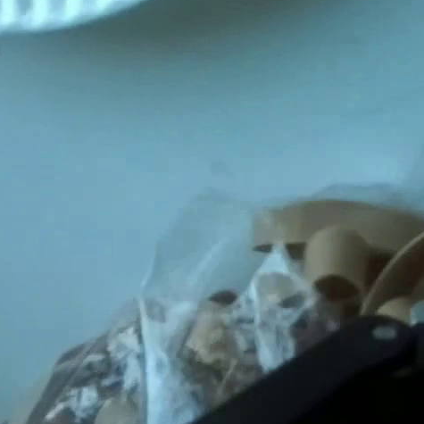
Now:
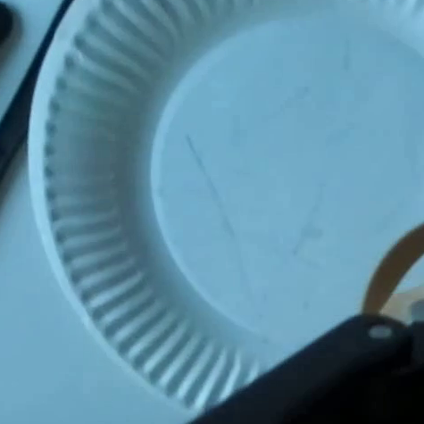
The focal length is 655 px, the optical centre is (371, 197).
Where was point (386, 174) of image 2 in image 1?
out of view
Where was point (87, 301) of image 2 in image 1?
out of view
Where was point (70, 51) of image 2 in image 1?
out of view
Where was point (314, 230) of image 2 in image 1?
out of view
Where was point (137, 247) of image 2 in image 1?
out of view
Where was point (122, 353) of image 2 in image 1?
out of view
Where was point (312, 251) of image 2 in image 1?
out of view
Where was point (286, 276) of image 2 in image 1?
out of view
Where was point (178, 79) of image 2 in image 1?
out of view
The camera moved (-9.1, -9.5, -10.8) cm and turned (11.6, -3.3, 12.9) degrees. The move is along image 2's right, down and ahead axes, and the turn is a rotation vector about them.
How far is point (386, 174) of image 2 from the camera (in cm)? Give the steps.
Same point in image 1: out of view, so can't triangulate
Estimated depth ≈ 26.7 cm
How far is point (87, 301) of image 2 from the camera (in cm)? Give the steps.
Same point in image 1: out of view, so can't triangulate
Estimated depth ≈ 27.6 cm
